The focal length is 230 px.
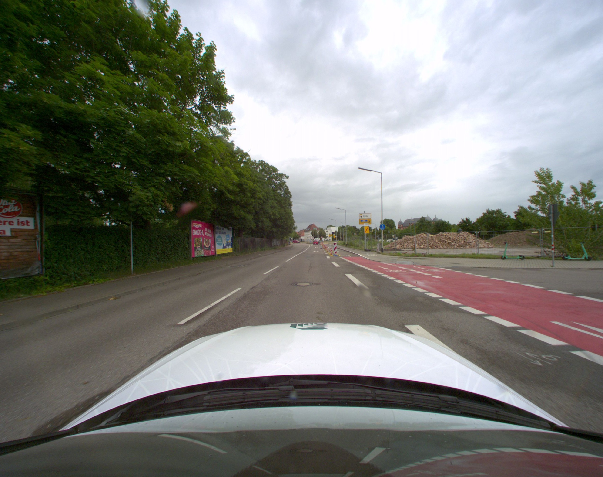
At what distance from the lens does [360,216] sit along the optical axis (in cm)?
2994

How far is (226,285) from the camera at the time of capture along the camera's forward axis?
7538mm

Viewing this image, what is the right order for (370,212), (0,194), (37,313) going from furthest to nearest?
(370,212) > (0,194) > (37,313)

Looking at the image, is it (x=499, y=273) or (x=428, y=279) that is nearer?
(x=428, y=279)

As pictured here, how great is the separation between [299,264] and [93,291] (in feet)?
29.3

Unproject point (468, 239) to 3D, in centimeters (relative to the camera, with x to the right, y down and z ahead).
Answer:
(2277, 28, 3158)

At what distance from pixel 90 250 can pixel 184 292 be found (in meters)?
4.87

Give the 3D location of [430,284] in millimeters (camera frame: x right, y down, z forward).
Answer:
(3940, 1486, 7136)

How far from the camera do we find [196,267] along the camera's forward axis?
12716 millimetres

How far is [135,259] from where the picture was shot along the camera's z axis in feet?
35.3

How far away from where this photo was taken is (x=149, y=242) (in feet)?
38.7

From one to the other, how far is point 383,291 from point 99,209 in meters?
9.64

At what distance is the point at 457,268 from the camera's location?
11.2 meters

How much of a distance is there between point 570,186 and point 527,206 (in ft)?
9.97

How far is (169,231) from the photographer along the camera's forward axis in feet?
45.3

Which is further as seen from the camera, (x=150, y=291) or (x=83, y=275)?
(x=83, y=275)

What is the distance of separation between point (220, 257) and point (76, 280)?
35.9 feet

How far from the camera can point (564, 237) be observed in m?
15.5

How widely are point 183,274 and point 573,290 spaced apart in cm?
1334

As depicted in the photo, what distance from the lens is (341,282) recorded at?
25.6 feet

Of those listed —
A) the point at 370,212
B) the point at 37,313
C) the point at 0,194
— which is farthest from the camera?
the point at 370,212

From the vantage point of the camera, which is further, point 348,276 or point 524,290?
point 348,276

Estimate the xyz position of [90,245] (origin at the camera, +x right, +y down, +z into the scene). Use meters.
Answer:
(-8.14, 0.30, 8.55)
